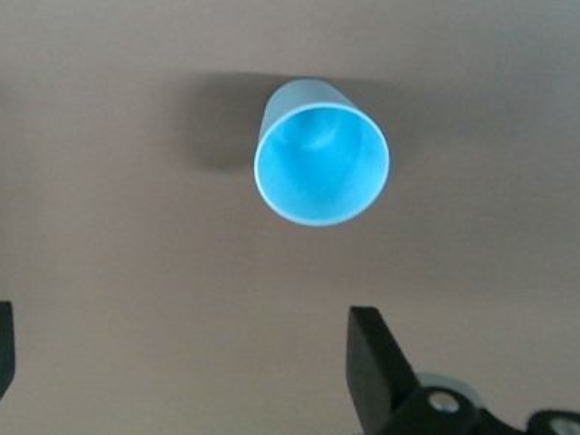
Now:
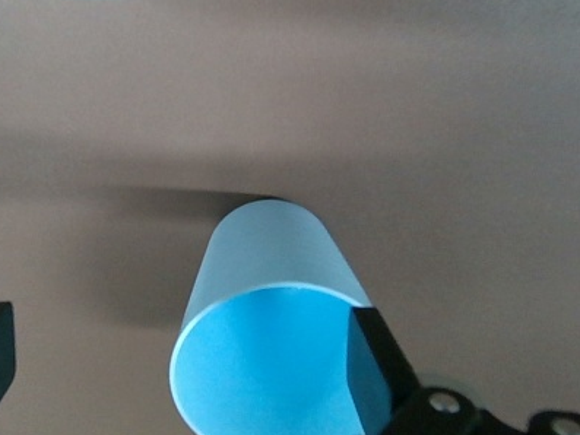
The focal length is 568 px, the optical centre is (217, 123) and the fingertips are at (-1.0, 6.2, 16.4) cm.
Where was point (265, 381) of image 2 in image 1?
[307, 173]
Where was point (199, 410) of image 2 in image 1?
[270, 189]
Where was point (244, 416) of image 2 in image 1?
[296, 194]
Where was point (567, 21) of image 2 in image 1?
out of view
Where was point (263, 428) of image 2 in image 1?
[307, 201]
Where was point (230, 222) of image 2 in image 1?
[280, 90]
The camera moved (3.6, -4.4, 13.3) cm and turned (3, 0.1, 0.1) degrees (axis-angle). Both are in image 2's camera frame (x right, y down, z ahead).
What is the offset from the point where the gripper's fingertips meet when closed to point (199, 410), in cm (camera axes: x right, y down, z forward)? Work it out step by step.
In image 1: (270, 189)
Lens distortion: small
Without the rotation = (270, 189) rotated by (-3, -0.1, -0.1) degrees = (270, 219)
Parallax in y = 219 - 410 = -191 px
Pixels from centre = 219 - 123 = 96 px
Depth = (focal length * move down - pixels from centre * move ahead) / parallax = (568 * (-4.4) - 96 * 13.3) / (-191) = (-2499.2 - 1276.8) / (-191) = -3776 / (-191) = 19.8 cm
Right of the camera = (x - centre x) * depth / focal length = (199 - 217) * 19.8 / 568 = -0.6 cm
Down from the camera = (y - centre y) * depth / focal length = (410 - 123) * 19.8 / 568 = 10.0 cm
From the fingertips = (right, down, depth) - fingertips = (-0.6, 10.0, 19.8) - (-1.0, 6.2, 16.4) = (0.4, 3.8, 3.4) cm
Is that point where the fingertips would close? no
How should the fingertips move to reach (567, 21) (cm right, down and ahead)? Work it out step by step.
In image 1: out of view, so can't triangulate
Estimated depth: about 23.2 cm
Right of the camera = (x - centre x) * depth / focal length = (567 - 217) * 23.2 / 568 = 14.3 cm
Down from the camera = (y - centre y) * depth / focal length = (21 - 123) * 23.2 / 568 = -4.2 cm
From the fingertips = (right, down, depth) - fingertips = (14.3, -4.2, 23.2) - (-1.0, 6.2, 16.4) = (15.3, -10.4, 6.8) cm
Is that point where the fingertips would close? no
